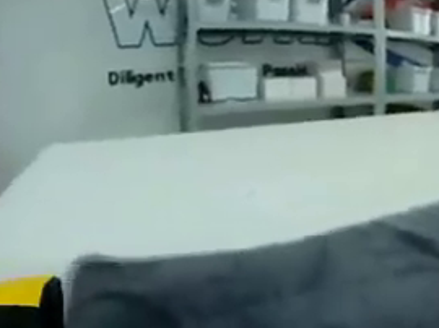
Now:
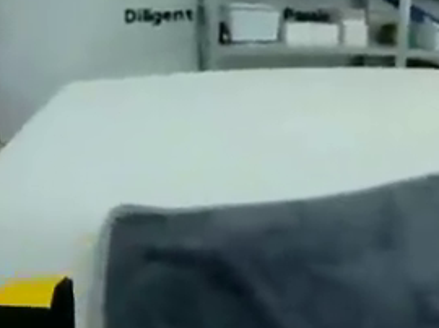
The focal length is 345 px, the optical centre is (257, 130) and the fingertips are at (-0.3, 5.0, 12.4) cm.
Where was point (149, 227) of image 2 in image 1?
[108, 273]
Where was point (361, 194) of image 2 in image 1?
[298, 242]
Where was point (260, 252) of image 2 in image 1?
[198, 294]
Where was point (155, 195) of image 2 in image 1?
[119, 246]
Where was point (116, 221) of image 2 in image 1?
[80, 268]
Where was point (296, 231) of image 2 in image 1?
[233, 276]
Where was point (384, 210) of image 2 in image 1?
[320, 255]
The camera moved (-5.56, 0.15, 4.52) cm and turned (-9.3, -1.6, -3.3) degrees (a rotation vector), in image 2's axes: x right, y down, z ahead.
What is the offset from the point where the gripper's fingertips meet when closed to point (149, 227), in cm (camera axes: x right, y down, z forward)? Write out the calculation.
Same point in image 1: (108, 273)
Lens distortion: too large to triangulate
Estimated depth ≈ 28.1 cm
Right of the camera ≈ -9.5 cm
Down from the camera ≈ 8.5 cm
Offset = (right, down, depth) - fingertips = (-9.5, 8.5, 28.1) - (-0.3, 5.0, 12.4) = (-9.2, 3.5, 15.7) cm
Is that point where the fingertips would close? no
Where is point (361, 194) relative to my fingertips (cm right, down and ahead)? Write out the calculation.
Same point in image 1: (298, 242)
Lens distortion: small
Corrected for the turn = (298, 242) rotated by (9.3, 1.6, 3.3) degrees = (301, 185)
Parallax in x = 301 - 361 = -60 px
Pixels from centre = 301 - 257 = 44 px
Depth = (focal length · move right - pixels from centre · move ahead) / parallax = (345 · (-5.56) - 44 · 4.52) / (-60) = (-1918.2 - 198.88) / (-60) = -2117.08 / (-60) = 35.3 cm
Right of the camera ≈ 11.1 cm
Down from the camera ≈ 6.8 cm
Offset = (right, down, depth) - fingertips = (11.1, 6.8, 35.3) - (-0.3, 5.0, 12.4) = (11.4, 1.8, 22.9) cm
Is that point where the fingertips would close? no
